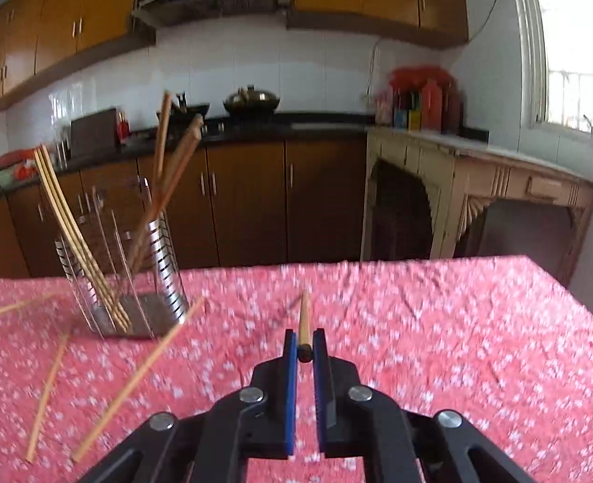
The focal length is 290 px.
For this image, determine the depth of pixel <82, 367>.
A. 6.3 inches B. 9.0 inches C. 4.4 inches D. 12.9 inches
B
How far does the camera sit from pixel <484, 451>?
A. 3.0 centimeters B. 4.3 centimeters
B
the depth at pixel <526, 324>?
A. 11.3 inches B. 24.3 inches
A
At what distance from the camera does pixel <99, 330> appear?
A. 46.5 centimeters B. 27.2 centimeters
B
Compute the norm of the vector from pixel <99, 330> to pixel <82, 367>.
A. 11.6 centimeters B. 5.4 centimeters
B
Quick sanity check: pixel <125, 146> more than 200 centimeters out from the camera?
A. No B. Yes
A
